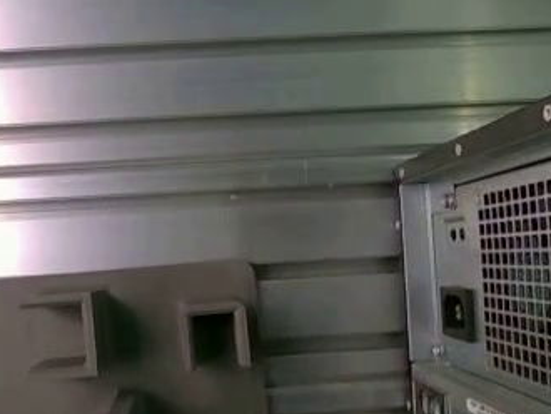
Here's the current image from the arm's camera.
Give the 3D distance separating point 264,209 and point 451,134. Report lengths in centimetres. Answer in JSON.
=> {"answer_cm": 10.7}
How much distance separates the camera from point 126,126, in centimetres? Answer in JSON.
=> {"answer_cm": 34.2}
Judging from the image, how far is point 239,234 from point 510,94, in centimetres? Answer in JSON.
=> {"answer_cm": 16.3}
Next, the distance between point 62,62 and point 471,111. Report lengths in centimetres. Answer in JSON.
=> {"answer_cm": 21.7}
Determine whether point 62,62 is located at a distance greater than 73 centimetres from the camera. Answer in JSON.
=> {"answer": false}
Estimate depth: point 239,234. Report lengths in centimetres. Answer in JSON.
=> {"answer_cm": 34.4}
